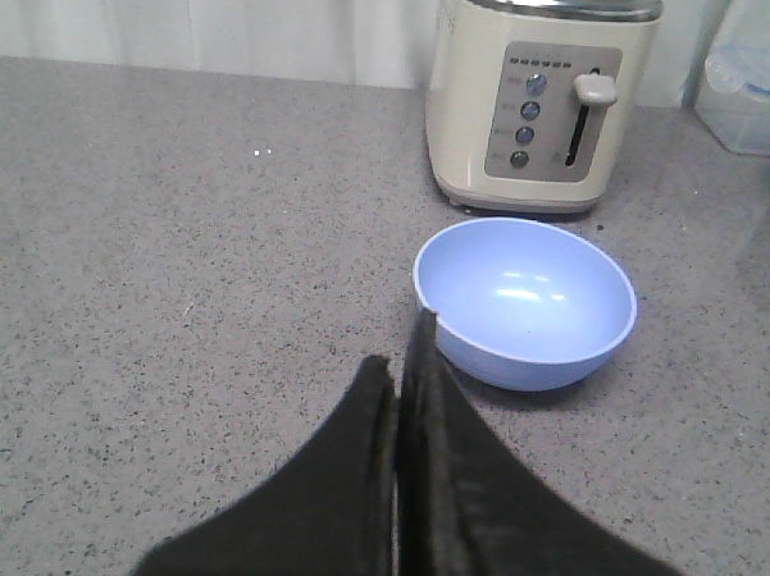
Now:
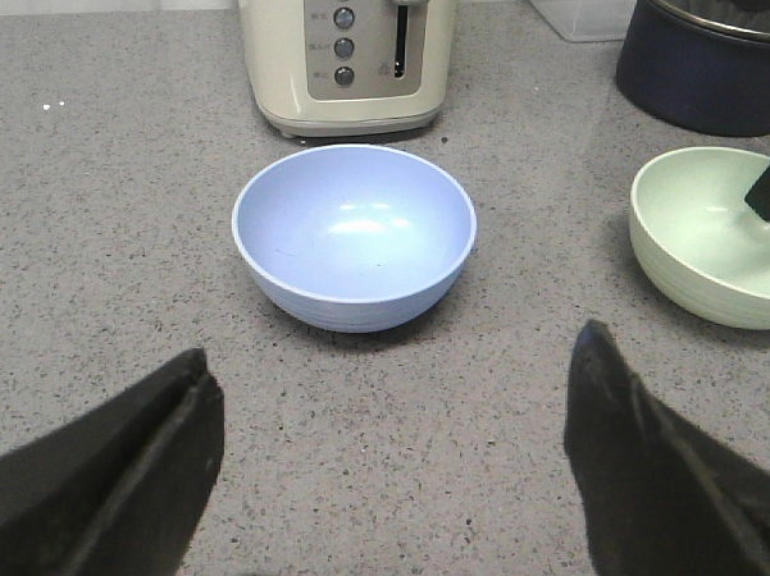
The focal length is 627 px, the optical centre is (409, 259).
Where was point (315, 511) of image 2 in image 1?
hidden
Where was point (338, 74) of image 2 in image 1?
[514, 157]
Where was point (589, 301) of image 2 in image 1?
[739, 404]
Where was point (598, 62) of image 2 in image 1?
[762, 175]
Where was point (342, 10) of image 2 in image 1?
[530, 104]
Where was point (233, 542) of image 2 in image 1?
hidden
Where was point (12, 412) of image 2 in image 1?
[209, 400]
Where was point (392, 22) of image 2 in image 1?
[573, 118]
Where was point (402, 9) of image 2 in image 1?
[584, 108]
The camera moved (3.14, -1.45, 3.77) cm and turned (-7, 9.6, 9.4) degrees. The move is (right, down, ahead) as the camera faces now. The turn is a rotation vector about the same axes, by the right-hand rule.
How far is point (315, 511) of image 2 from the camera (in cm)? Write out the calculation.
Same point in image 1: hidden, so can't triangulate
Depth: about 28.1 cm
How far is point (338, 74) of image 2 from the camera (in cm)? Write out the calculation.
Same point in image 1: (514, 157)
Lens distortion: small
Corrected for the turn = (514, 157) rotated by (7, -9.6, -9.4) degrees = (385, 71)
Disparity in x = 385 - 338 = 47 px
Pixels from centre = 385 - 409 = -24 px
Depth = (focal length * move right - pixels from centre * move ahead) / disparity = (627 * 3.14 - (-24) * 3.77) / 47 = (1968.78 - (-90.48)) / 47 = 2059.26 / 47 = 43.8 cm
